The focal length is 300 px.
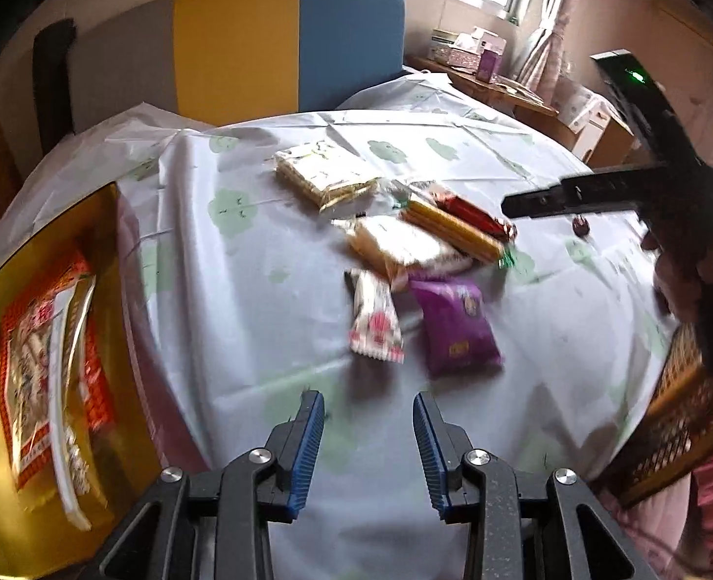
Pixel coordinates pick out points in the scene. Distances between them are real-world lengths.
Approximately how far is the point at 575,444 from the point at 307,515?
0.187 m

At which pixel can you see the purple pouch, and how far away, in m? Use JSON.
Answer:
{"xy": [455, 328], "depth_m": 0.171}

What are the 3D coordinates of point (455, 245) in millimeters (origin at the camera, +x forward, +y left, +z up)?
(228, -77, 36)

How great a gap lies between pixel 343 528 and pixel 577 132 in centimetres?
192.0

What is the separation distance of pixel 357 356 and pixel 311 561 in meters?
0.123

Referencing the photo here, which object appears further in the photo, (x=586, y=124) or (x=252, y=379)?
(x=586, y=124)

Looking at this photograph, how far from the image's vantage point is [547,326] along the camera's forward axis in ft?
0.700

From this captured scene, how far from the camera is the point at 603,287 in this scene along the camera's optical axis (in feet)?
0.860

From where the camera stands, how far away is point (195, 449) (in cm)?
12.7

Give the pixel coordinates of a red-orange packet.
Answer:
(42, 370)

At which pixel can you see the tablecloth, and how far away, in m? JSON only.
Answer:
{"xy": [252, 291], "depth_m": 0.198}

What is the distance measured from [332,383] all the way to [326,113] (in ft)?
1.401

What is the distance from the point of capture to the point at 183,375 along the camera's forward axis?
6.20 inches

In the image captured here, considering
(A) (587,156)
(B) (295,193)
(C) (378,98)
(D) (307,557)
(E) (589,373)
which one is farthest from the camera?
(A) (587,156)

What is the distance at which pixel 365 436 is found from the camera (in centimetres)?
14.8

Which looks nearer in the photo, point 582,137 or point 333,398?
point 333,398

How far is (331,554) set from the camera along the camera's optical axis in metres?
0.107

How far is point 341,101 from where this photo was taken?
867 millimetres

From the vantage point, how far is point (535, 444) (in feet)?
0.496

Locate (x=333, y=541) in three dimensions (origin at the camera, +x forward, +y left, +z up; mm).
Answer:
(112, 13, -125)
